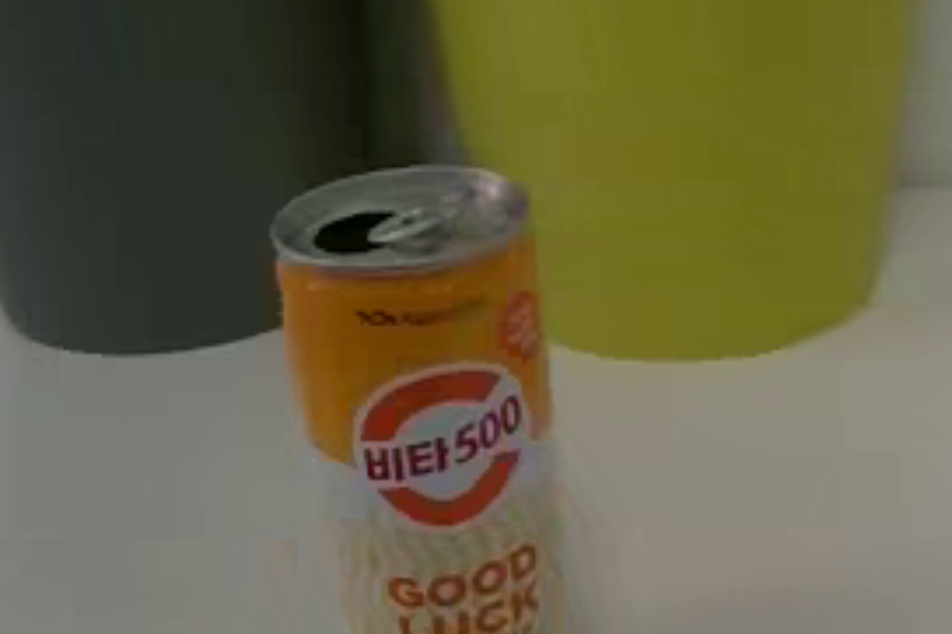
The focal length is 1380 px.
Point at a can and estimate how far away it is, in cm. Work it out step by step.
Location: (435, 474)
Endpoints: (329, 492), (554, 462)
Size in the image = sqrt((554 - 329)^2 + (492 - 462)^2) = 227 px
Real size: about 4.7 cm
Distance = focal length * real size / size in the image = 1380 * 4.7 / 227 = 28.6 cm
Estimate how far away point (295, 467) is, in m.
0.443
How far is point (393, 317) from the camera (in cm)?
25.8
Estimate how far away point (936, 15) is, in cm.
61.7
